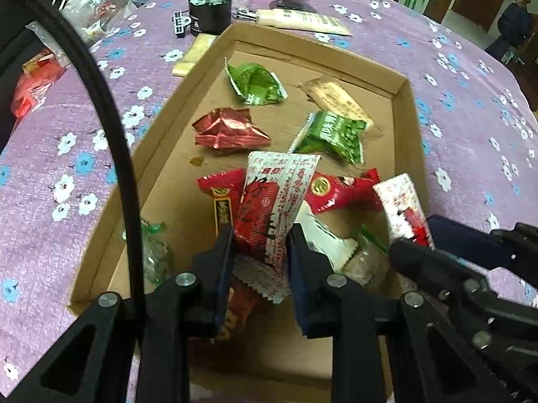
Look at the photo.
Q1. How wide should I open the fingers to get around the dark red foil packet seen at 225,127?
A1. 2.8 centimetres

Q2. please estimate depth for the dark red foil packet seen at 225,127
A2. 17.2 centimetres, roughly.

